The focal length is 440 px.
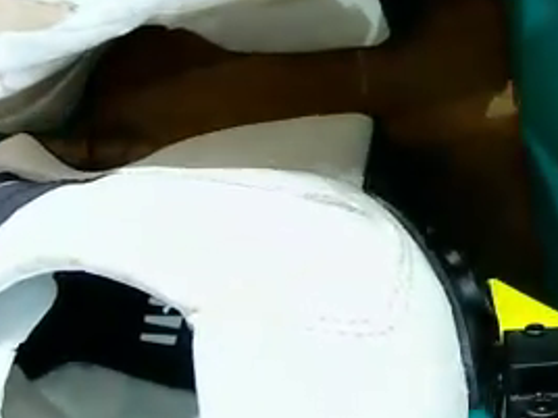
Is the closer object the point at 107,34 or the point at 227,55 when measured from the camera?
the point at 107,34

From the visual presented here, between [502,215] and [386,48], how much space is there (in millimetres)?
81

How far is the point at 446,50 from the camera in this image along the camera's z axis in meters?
0.151

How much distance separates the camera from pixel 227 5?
0.424 ft

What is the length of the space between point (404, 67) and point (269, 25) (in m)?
0.055

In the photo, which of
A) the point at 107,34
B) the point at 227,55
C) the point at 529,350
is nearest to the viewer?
the point at 529,350

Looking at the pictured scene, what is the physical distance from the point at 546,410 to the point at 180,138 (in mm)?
176

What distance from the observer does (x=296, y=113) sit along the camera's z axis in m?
0.176

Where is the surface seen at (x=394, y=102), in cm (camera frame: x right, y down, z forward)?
(4.4, -4.1, 16.2)

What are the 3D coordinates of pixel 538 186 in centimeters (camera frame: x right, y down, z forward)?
(9.4, -0.6, 14.0)

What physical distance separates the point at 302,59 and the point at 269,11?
36 millimetres

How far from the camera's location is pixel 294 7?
0.136 m

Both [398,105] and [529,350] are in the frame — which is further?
[398,105]

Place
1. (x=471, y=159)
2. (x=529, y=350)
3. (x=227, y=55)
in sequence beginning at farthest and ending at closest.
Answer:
(x=227, y=55), (x=471, y=159), (x=529, y=350)

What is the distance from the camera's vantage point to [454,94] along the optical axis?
15.3cm

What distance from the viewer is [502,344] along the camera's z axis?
0.082m

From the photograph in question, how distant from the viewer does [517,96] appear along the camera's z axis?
14.6 cm

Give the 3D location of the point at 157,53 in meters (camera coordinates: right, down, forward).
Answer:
(-0.062, -0.068, 0.195)

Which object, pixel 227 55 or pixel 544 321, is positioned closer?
pixel 544 321

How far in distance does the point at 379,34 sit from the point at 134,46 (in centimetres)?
12.3

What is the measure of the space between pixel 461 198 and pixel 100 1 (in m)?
0.142

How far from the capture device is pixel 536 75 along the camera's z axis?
0.118 m

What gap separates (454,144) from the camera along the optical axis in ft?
0.514
